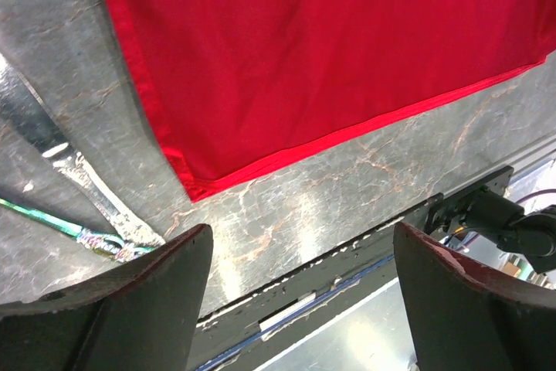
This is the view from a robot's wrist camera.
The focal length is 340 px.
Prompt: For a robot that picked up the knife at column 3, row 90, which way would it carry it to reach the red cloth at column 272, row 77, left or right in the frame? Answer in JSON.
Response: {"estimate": "right"}

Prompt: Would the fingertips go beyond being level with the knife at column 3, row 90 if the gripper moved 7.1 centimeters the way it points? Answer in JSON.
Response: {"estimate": true}

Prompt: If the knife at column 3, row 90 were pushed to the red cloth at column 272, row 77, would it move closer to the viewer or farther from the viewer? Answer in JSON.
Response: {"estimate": "farther"}

